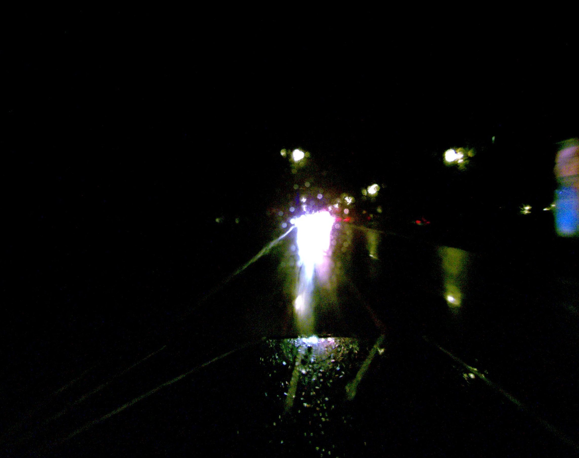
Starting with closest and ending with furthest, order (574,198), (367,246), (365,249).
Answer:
(574,198)
(365,249)
(367,246)

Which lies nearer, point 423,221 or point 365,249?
point 365,249

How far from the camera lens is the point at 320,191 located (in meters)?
42.2

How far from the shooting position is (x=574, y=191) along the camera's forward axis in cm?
688

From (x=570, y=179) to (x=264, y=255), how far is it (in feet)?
37.8

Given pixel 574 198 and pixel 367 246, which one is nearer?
pixel 574 198

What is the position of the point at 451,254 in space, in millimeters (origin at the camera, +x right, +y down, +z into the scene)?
(6860, 1073, 9347)

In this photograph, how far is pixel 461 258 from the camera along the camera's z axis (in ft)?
27.6

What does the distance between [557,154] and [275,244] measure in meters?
12.8

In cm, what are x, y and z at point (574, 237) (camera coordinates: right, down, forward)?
(937, 27, 694)

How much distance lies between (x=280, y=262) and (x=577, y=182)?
1027 centimetres

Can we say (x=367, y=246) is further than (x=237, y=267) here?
Yes

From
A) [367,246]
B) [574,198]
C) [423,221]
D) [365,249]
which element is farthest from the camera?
[423,221]

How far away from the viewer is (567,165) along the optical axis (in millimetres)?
7052

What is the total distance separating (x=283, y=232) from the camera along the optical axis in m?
22.5

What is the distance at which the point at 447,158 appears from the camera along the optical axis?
52566 mm

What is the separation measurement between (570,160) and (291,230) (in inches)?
927

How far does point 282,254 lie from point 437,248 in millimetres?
7521

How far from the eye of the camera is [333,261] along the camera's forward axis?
8.70 meters

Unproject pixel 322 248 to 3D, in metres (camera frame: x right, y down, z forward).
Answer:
(1.82, 1.07, 12.31)

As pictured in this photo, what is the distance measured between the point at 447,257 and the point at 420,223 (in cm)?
3193

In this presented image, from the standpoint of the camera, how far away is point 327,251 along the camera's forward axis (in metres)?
11.6

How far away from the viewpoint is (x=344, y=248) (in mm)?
11926
